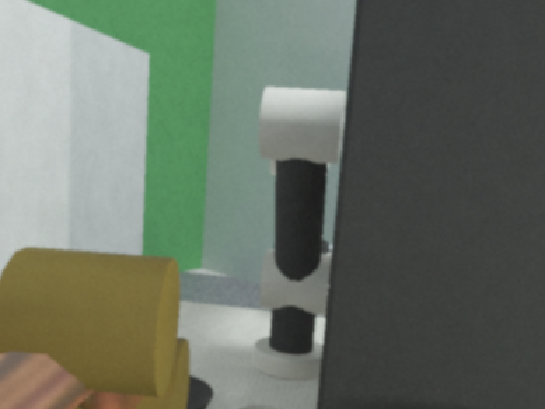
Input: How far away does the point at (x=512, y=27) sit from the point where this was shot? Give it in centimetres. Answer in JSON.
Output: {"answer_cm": 44.0}
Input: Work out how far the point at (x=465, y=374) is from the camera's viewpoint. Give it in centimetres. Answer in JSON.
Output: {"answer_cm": 46.4}
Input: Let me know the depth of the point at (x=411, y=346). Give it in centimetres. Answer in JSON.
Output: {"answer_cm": 49.2}
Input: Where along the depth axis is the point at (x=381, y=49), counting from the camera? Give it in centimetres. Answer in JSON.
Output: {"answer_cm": 50.2}
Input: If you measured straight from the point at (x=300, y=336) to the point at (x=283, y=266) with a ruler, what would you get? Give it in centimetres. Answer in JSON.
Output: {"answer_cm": 12.4}
